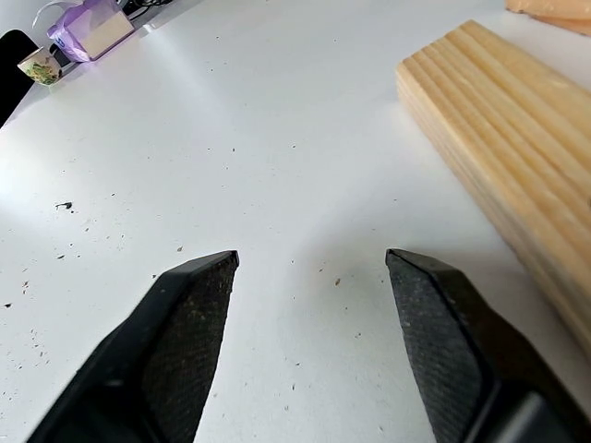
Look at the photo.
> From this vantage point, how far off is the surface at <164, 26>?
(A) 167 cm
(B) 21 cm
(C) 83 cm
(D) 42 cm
(D) 42 cm
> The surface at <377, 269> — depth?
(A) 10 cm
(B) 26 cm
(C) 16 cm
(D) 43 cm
(A) 10 cm
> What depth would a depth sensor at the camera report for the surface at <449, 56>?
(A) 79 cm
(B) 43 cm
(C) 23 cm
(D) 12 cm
(D) 12 cm
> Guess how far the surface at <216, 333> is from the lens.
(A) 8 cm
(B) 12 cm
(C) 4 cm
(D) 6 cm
(A) 8 cm
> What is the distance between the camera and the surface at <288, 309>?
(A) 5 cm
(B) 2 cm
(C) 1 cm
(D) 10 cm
(D) 10 cm
